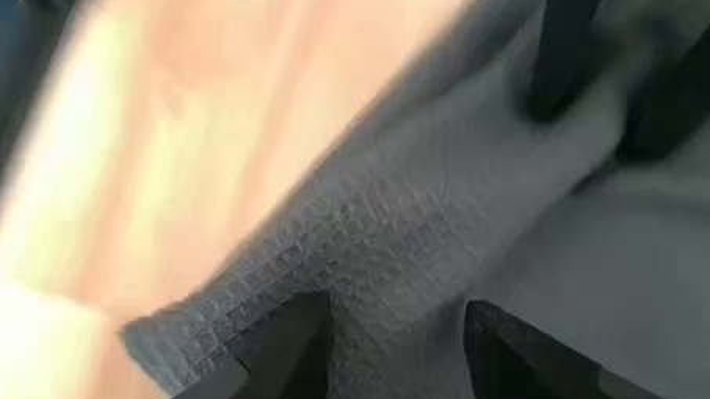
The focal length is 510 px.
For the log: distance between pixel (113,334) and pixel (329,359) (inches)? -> 2.2 in
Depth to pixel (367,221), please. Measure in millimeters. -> 109 mm
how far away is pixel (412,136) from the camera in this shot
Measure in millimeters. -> 120 mm
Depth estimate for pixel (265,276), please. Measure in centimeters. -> 10.3 cm
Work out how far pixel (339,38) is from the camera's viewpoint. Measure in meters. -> 0.148 m
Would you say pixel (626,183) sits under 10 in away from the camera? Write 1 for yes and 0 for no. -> 1
